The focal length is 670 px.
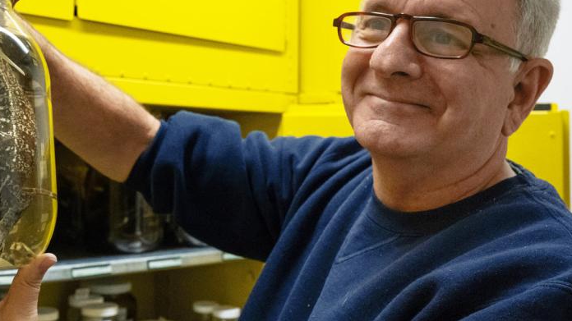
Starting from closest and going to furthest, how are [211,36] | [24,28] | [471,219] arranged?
[24,28] → [471,219] → [211,36]

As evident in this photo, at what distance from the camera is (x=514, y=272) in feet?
2.96

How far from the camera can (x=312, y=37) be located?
204cm

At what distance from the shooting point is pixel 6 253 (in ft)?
2.19

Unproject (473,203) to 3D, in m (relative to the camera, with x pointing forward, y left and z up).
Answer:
(1.06, -0.28, -0.06)

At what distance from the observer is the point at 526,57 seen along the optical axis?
111cm

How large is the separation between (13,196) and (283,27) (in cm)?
145

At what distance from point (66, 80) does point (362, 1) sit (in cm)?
54

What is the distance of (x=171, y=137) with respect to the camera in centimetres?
132

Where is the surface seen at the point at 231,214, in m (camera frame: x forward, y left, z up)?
(1.41, 0.12, -0.11)

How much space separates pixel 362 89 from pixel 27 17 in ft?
2.52

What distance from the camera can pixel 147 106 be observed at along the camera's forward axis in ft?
6.78

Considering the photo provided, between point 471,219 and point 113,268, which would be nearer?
point 471,219

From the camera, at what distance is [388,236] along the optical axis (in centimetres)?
110

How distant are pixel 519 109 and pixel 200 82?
0.87 m

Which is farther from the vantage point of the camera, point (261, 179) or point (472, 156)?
point (261, 179)

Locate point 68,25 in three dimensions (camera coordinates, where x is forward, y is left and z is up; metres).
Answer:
(1.49, 0.50, 0.31)

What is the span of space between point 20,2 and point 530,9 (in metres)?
0.99

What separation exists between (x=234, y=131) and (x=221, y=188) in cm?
13

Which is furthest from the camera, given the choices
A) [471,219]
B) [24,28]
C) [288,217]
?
[288,217]

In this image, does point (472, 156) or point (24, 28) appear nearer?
point (24, 28)

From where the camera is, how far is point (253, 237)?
56.9 inches

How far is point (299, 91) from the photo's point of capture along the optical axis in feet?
6.80
